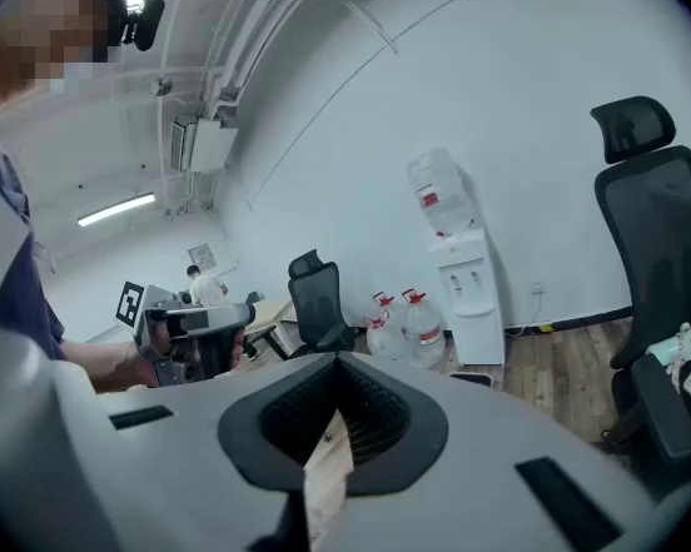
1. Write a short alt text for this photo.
Fisheye view over a pale gripper into an office with people, chairs and a water cooler.
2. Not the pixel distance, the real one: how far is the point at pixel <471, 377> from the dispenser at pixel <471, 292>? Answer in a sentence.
The actual distance between the point at pixel <471, 377> and the dispenser at pixel <471, 292> is close to 18.2 in.
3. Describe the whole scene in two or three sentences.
A wide, tilted view shows a white-walled room with wood-look flooring, exposed ceiling pipes and black mesh office chairs. A white water cooler stands against the wall with large clear bottles on the floor next to it. A pale gripper fills the foreground, while a person on the left holds a handheld device and another person is visible farther back.
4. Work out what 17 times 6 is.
17 times 6 is 102.
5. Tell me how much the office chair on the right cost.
Can't tell from the photo.
